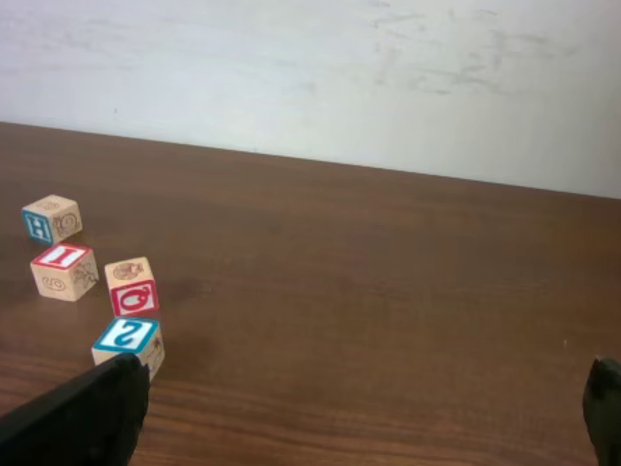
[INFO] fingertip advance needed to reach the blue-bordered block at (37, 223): 0.280 metres
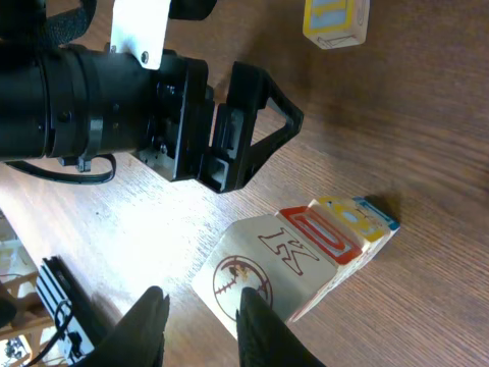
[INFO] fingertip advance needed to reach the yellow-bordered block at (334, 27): 0.148 metres
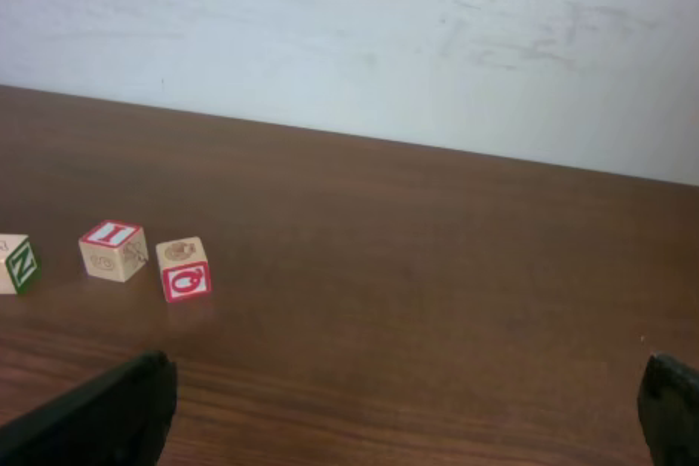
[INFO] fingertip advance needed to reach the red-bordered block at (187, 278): 0.207 metres
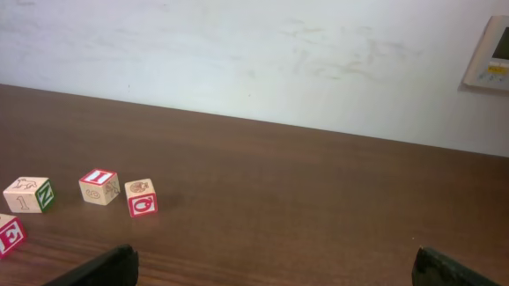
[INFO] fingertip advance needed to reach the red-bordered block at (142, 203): 0.205 metres
